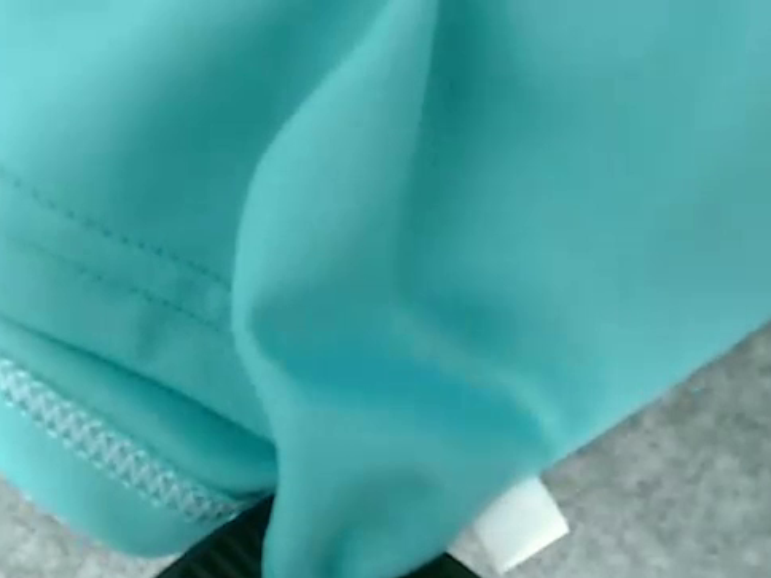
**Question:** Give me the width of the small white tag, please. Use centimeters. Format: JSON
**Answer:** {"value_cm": 1.5}

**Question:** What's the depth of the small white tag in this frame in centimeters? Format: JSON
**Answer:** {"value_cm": 12.2}

